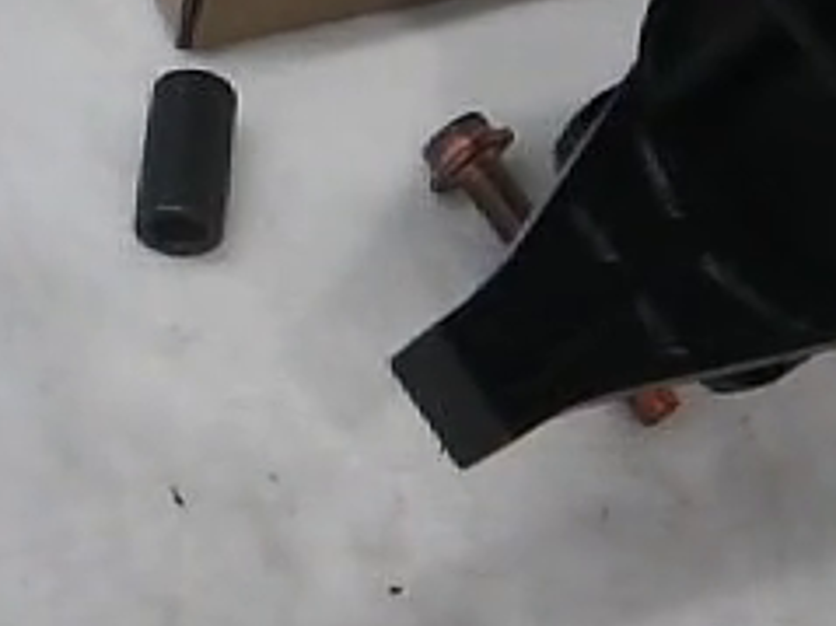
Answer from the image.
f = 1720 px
Q: What is the longest dimension of the loose black sleeve at (187, 166) in m? Digits only.
A: 0.038
Q: how wide the loose black sleeve at (187, 166) is in m? Digits only.
A: 0.018
